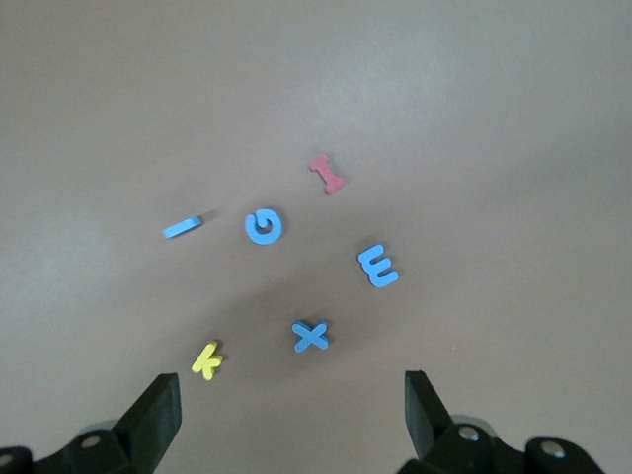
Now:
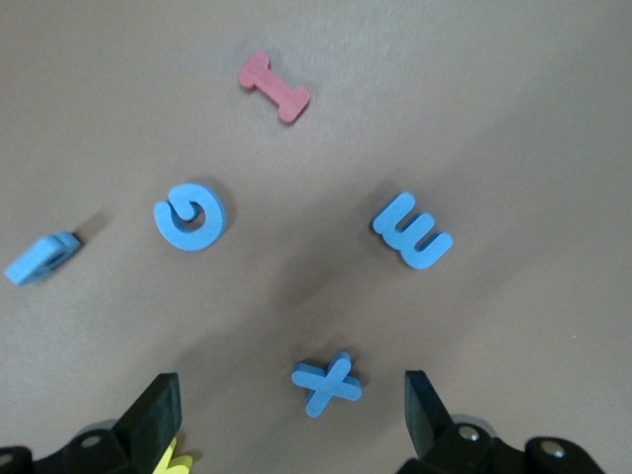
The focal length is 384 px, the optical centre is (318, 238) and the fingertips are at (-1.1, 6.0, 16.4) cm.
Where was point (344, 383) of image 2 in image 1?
[319, 337]
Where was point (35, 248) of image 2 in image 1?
[183, 222]
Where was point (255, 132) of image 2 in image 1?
[310, 192]
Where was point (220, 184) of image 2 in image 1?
[284, 213]
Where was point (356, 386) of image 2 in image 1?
[326, 341]
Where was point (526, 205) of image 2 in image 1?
[443, 268]
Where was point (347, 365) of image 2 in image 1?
[324, 328]
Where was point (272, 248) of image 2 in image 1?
[301, 254]
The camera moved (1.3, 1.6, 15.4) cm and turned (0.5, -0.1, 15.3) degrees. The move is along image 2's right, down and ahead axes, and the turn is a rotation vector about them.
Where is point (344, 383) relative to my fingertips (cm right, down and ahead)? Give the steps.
Match in image 1: (319, 337)
Lens distortion: small
Corrected for the turn = (319, 337) rotated by (-0.5, 0.1, -15.3) degrees = (346, 337)
Disparity in y = 337 − 383 = -46 px
Pixels from centre = 337 − 238 = 99 px
Depth = (focal length × move down − pixels from centre × move ahead) / disparity = (384 × 1.6 − 99 × 15.4) / (-46) = (614.4 − 1524.6) / (-46) = -910.2 / (-46) = 19.8 cm
Right of the camera = (x − centre x) × depth / focal length = (344 − 318) × 19.8 / 384 = 1.3 cm
Down from the camera = (y − centre y) × depth / focal length = (383 − 238) × 19.8 / 384 = 7.5 cm
From the fingertips = (right, down, depth) − fingertips = (1.3, 7.5, 19.8) − (-1.1, 6.0, 16.4) = (2.4, 1.5, 3.4) cm
Would closing now pinch that exact spot? no
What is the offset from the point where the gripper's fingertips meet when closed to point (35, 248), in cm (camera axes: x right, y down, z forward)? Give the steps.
Match in image 1: (183, 222)
Lens distortion: small
Corrected for the turn = (183, 222) rotated by (-0.5, 0.1, -15.3) degrees = (185, 261)
Disparity in x = 185 − 35 = 150 px
Pixels from centre = 185 − 318 = -133 px
Depth = (focal length × move right − pixels from centre × move ahead) / disparity = (384 × 1.3 − (-133) × 15.4) / 150 = (499.2 − (-2048.2)) / 150 = 2547.4 / 150 = 17.0 cm
Right of the camera ≈ -12.7 cm
Down from the camera ≈ 0.4 cm
From the fingertips = (right, down, depth) − fingertips = (-12.7, 0.4, 17.0) − (-1.1, 6.0, 16.4) = (-11.6, -5.6, 0.6) cm
Would closing now pinch that exact spot? no
